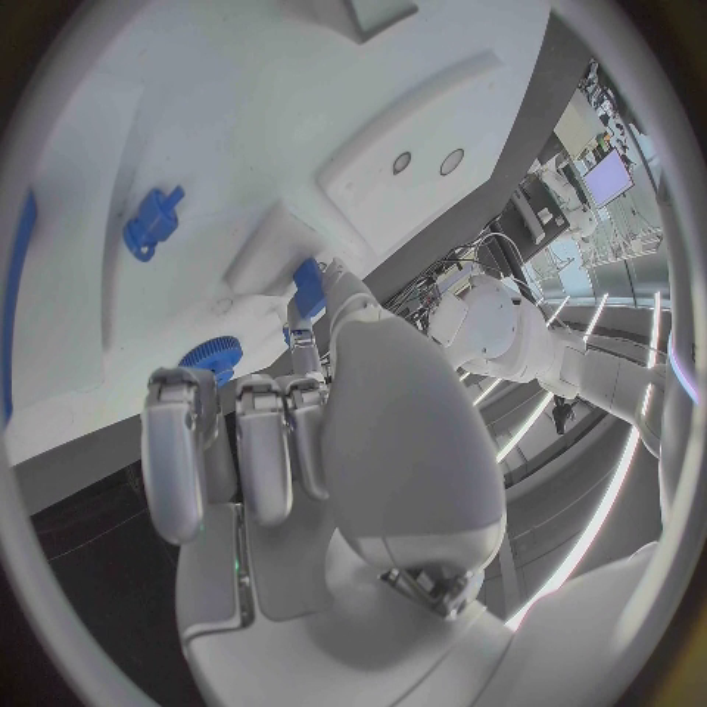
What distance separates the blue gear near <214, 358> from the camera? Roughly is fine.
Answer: 5 inches
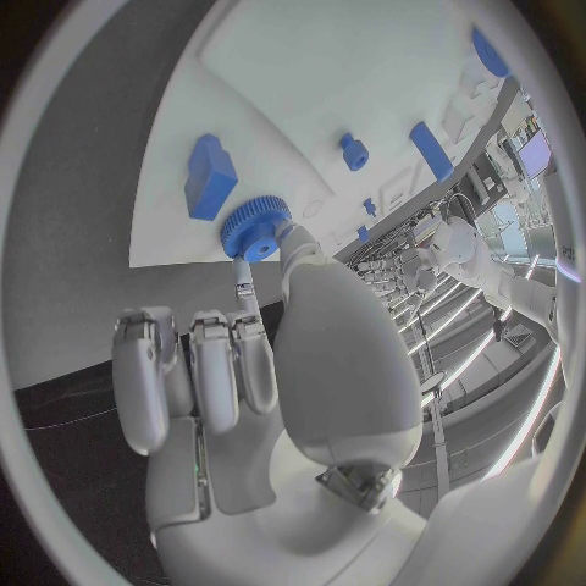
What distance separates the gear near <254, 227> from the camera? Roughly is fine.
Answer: 5 inches
